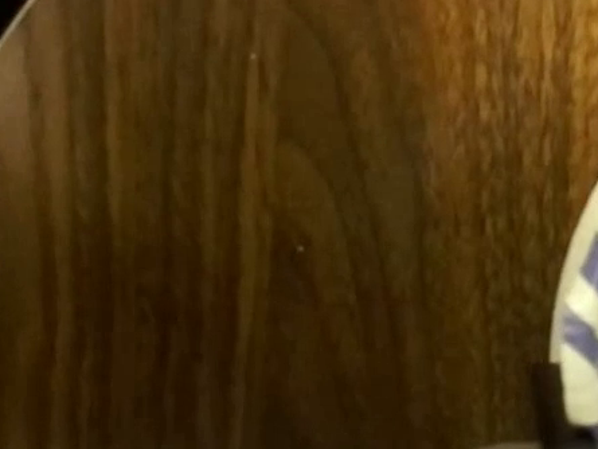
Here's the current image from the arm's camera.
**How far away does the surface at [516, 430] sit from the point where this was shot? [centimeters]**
The camera's distance to the surface at [516, 430] comes out to 22.2 cm.

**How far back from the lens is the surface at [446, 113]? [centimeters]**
The surface at [446, 113] lies at roughly 21.1 cm from the camera.

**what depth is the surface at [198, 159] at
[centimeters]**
The surface at [198, 159] appears at a camera distance of 20.1 cm.

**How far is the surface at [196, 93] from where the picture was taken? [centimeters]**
The depth of the surface at [196, 93] is 19.9 cm.

